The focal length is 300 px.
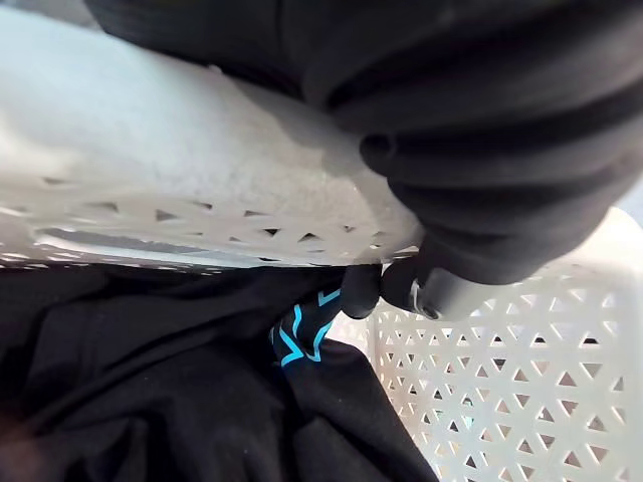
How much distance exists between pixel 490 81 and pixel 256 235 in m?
0.058

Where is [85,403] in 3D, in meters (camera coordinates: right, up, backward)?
(-0.079, -0.049, -0.099)

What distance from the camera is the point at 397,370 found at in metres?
0.214

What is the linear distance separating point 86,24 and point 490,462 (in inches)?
7.89

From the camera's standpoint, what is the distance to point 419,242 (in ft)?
0.284

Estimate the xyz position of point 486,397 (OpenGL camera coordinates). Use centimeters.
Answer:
(7.7, -7.2, -15.0)

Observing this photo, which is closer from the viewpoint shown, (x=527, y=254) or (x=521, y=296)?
(x=527, y=254)

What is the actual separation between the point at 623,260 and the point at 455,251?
0.278 ft

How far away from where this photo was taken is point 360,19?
0.130 feet

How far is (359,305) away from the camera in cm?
11.4

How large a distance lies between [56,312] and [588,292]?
0.203 m

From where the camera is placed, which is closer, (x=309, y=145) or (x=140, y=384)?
(x=309, y=145)

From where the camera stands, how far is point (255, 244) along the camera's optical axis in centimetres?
8.4

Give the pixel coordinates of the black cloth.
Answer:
(191, 402)

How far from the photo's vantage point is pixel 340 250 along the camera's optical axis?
0.094 m

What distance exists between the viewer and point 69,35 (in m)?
0.043

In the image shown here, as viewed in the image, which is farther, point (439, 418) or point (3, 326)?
point (439, 418)

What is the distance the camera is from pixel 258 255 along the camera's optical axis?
10.0 cm
